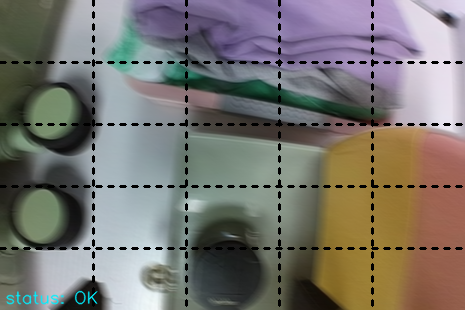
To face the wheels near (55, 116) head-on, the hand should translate 11.4 cm left and 2.5 cm up.
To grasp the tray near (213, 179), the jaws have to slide right.
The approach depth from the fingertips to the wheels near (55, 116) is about 13.7 cm.
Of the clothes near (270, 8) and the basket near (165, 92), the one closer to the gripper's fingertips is the basket.
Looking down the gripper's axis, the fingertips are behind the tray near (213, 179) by 9.5 cm.
